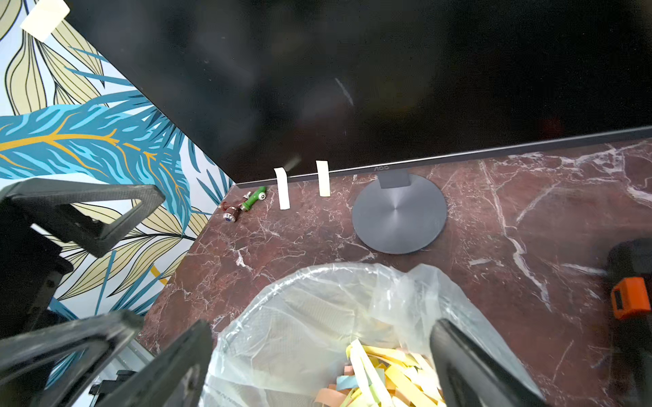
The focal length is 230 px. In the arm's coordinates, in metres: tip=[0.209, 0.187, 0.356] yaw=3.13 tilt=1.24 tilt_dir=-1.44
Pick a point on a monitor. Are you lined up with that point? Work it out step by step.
Monitor: pixel (367, 85)
Where the gripper would land, going straight down: (405, 396)
Error right in the image ≈ 0.046 m, ignoring height (the point only appears left of the landing spot because of the viewpoint)
Error up in the image ≈ 0.243 m
Image right, in the arm's axes = (cos(yaw), sin(yaw)) = (cos(3.13), sin(3.13)) = (-1.000, 0.012)
Image up, in the arm's axes = (-sin(yaw), cos(yaw)) = (-0.012, -1.000)
Move = error right * image right + error up * image up = 0.046 * (-1.000, 0.012) + 0.243 * (-0.012, -1.000) = (-0.049, -0.242) m
New position = tip + move = (0.209, 0.187) + (-0.049, -0.242) = (0.160, -0.055) m
Length of the move = sqrt((-0.049)^2 + (-0.242)^2) = 0.247 m
Lined up (within 0.02 m)? 0.247 >= 0.02, so no
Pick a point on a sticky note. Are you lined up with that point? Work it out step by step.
Sticky note: pixel (282, 177)
Where the gripper would land, going straight down: (405, 396)
Error right in the image ≈ -0.136 m
Error up in the image ≈ 0.290 m
Image right, in the arm's axes = (cos(yaw), sin(yaw)) = (cos(3.13), sin(3.13)) = (-1.000, 0.012)
Image up, in the arm's axes = (-sin(yaw), cos(yaw)) = (-0.012, -1.000)
Move = error right * image right + error up * image up = -0.136 * (-1.000, 0.012) + 0.290 * (-0.012, -1.000) = (0.133, -0.292) m
New position = tip + move = (0.209, 0.187) + (0.133, -0.292) = (0.342, -0.105) m
Length of the move = sqrt(0.133^2 + (-0.292)^2) = 0.321 m
Lined up (within 0.02 m)? 0.321 >= 0.02, so no
